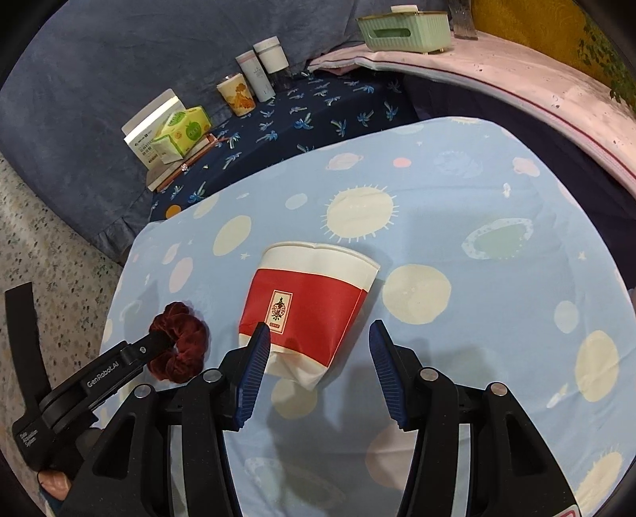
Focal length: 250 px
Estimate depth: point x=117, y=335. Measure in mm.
The depth is 265 millimetres.
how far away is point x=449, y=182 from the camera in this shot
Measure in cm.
19.6 centimetres from the camera.
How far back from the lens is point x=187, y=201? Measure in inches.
Maybe 16.5 inches.
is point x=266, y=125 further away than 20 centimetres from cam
Yes
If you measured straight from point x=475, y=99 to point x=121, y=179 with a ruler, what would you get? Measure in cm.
It's about 98.5 centimetres.
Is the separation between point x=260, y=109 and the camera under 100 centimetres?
Yes
